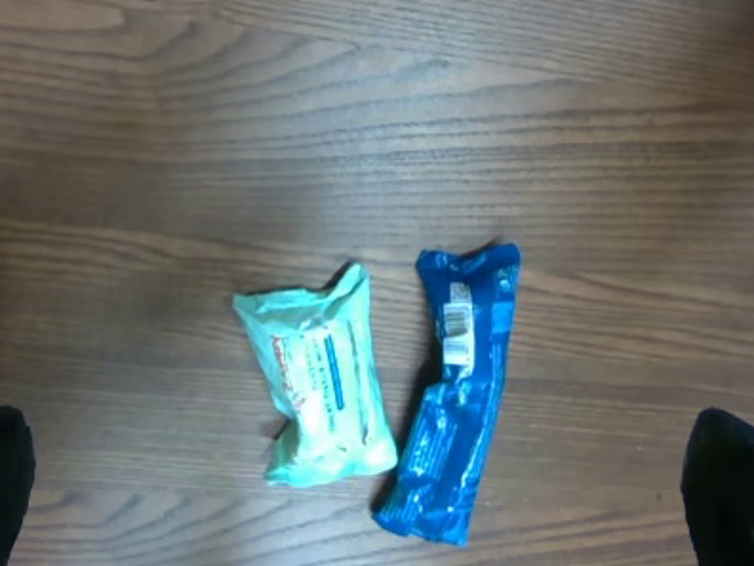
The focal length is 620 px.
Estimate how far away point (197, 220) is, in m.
0.361
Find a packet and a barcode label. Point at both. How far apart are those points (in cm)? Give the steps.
Packet: at (305, 324), depth ≈ 34.8 cm
Barcode label: at (457, 309), depth ≈ 36.1 cm
Offset across the image ≈ 8.8 cm
Depth offset = 36.1 − 34.8 = 1.3 cm
Straight-line distance = √(offset across the image² + depth offset²) = √(8.8² + 1.3²) = 8.9 cm
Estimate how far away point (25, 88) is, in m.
0.339
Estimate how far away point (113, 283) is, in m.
0.359
